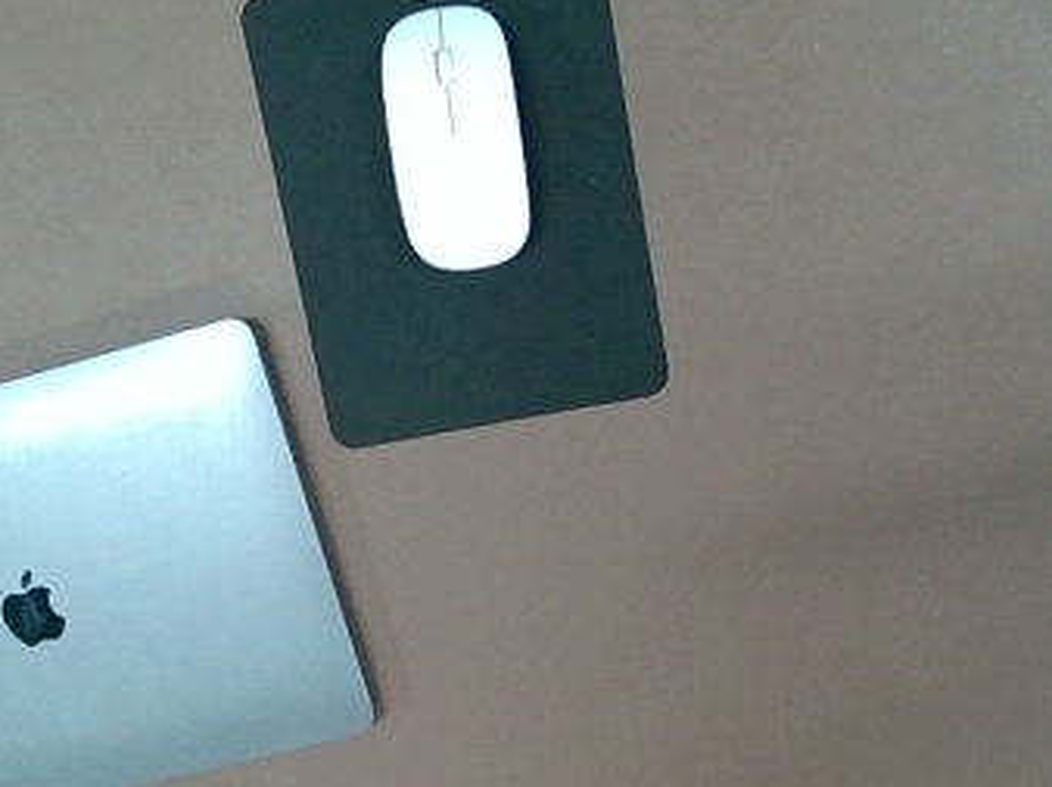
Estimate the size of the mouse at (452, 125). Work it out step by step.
Actual span ~ 11.4 cm
Endpoints: (436, 6), (473, 268)
Span in the image = sqrt((473 - 436)**2 + (268 - 6)**2) = 265 px
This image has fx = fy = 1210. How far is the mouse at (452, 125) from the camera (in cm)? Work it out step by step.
Distance from the camera = focal length * actual span / span in the image = 1210 * 11.4 / 265 = 52.1 cm
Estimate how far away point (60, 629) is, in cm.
60.4
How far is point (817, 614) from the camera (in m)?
0.603
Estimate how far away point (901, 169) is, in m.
0.553
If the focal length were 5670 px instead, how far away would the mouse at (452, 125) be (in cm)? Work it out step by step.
Distance from the camera = focal length * actual span / span in the image = 5670 * 11.4 / 265 = 243.9 cm
